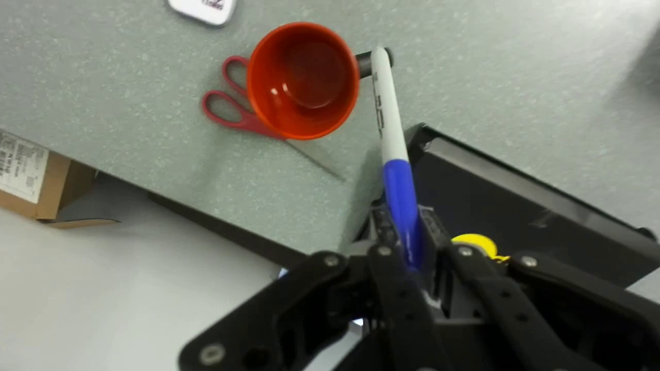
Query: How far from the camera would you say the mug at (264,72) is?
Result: Roughly 32.3 cm.
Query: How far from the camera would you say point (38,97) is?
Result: Roughly 40.7 cm.
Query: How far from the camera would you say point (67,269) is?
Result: Roughly 63.3 cm.
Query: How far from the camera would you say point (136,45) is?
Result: Roughly 37.9 cm.
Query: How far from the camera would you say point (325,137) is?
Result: Roughly 39.6 cm.
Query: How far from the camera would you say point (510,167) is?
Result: Roughly 37.3 cm.
